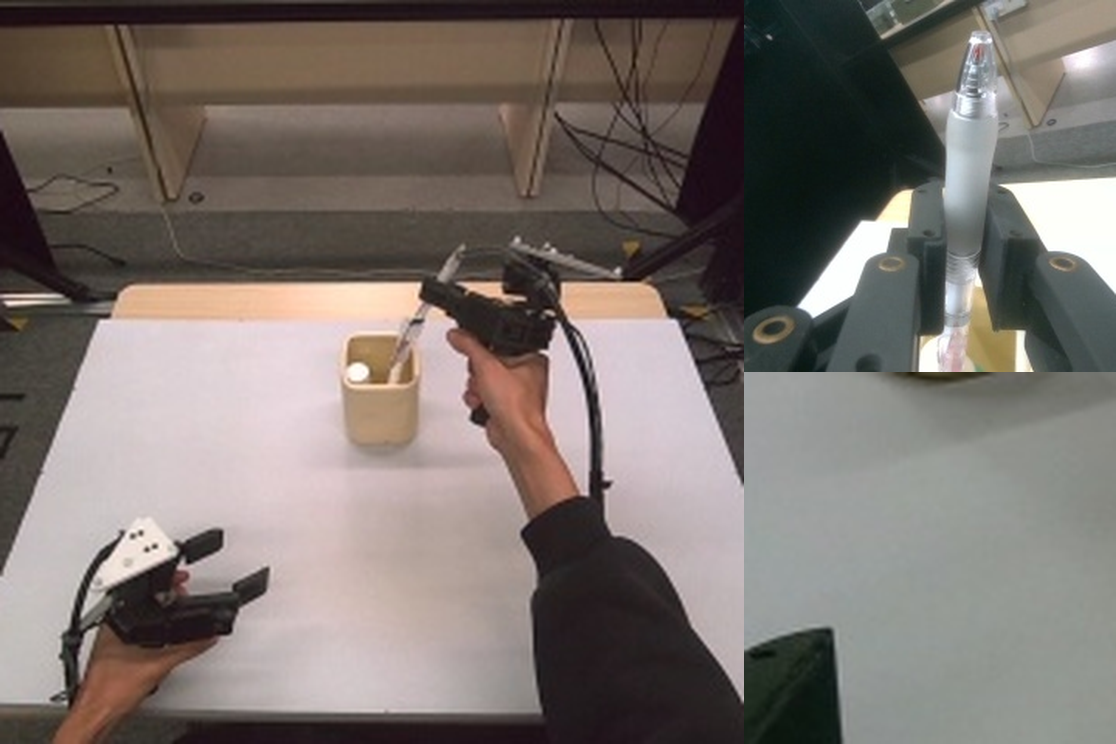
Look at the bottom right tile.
Question: Do you think the point at [1023, 727] or the point at [886, 402] is closer to the camera?
Answer: The point at [1023, 727]

Question: Which sits in front relative to the camera, the point at [908, 727] or the point at [980, 442]?
Answer: The point at [908, 727]

Question: Estimate the real-world distance between the point at [937, 666] and the point at [1023, 727].
Answer: 2.6 cm

Question: What's the depth of the point at [875, 391] in this frame?
Answer: 28.5 cm

Question: Relative to the camera, is the point at [818, 395] nearer than the point at [937, 666]? Return a boolean.
Answer: False

Question: How far is the point at [818, 395] to the point at [886, 402]?
Answer: 2.3 cm

